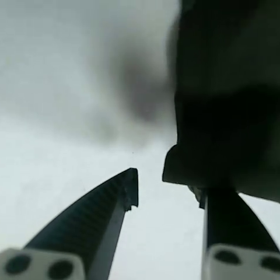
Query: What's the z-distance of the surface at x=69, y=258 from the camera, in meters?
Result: approximately 0.074m
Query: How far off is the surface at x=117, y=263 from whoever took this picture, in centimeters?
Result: approximately 18.2cm
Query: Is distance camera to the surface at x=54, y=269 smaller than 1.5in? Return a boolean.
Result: false
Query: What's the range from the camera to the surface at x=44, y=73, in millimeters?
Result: approximately 112mm
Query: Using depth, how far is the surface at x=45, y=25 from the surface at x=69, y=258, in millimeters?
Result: approximately 85mm
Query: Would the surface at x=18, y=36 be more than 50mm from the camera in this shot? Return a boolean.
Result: true
